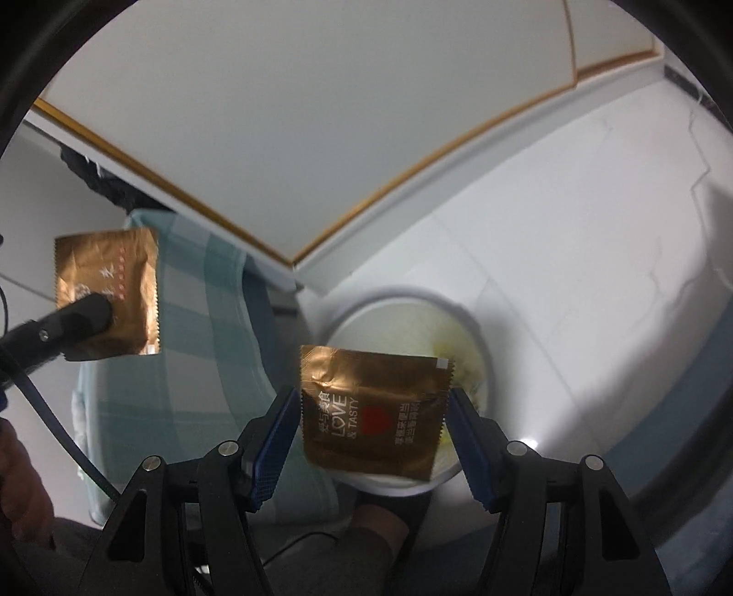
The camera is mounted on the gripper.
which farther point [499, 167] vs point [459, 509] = Point [499, 167].
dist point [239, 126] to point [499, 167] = 20.1 inches.
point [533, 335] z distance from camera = 15.9 inches.
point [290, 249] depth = 18.9 inches.
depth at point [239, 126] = 10.4 inches.
